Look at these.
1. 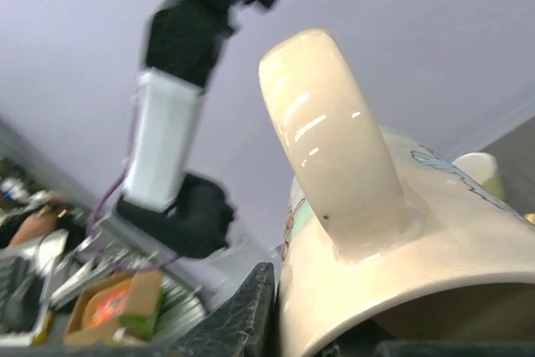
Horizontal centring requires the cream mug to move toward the left.
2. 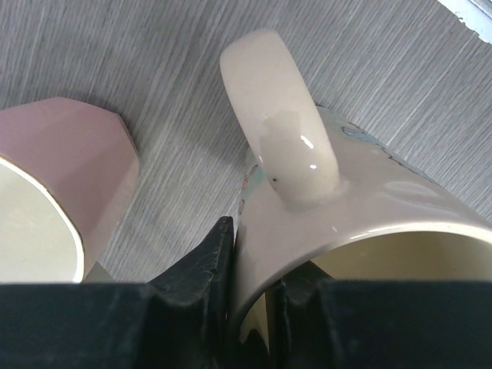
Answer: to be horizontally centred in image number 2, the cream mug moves left.
